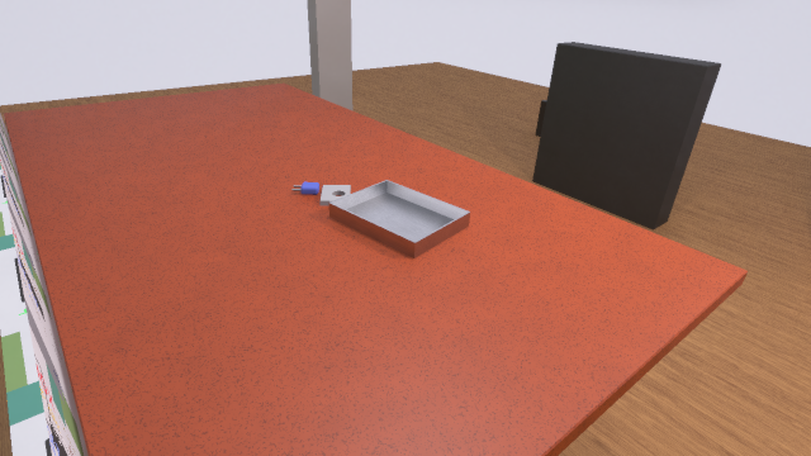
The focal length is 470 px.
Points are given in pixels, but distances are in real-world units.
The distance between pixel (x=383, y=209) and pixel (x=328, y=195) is 121 mm.
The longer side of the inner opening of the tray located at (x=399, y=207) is 207 mm.
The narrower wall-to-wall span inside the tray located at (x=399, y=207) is 155 mm.
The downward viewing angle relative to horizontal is 28 deg.
